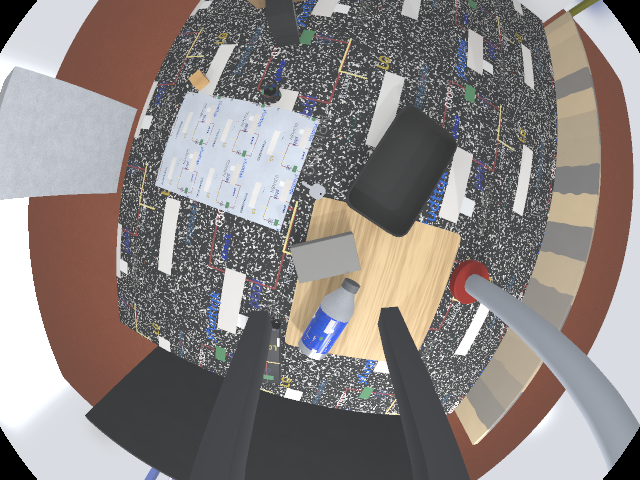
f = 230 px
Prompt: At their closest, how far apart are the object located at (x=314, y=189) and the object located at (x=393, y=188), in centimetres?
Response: 3.4cm

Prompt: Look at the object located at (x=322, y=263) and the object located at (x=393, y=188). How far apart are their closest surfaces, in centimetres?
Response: 3.2cm

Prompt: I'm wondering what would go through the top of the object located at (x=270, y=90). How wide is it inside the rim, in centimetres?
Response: 2.2cm

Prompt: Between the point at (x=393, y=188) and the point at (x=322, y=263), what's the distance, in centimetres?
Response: 17.6cm

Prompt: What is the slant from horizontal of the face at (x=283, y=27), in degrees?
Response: 90 degrees

